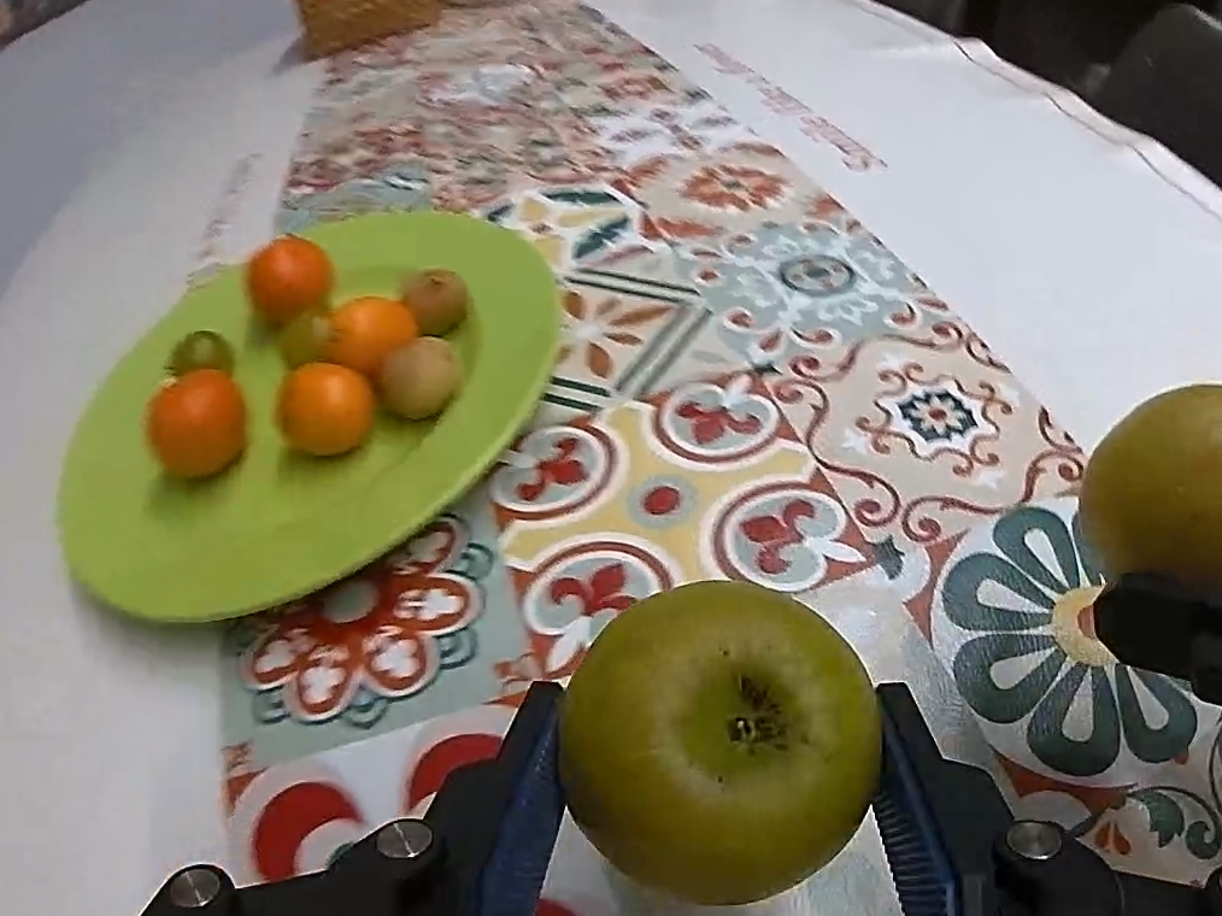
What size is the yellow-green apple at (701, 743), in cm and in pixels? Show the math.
Physical size ≈ 4.8 cm
Edges: (560, 743), (881, 743)
Apparent size = 881 - 560 = 321 px
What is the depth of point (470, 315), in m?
0.267
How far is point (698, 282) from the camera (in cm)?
29.6
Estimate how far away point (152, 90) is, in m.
1.197
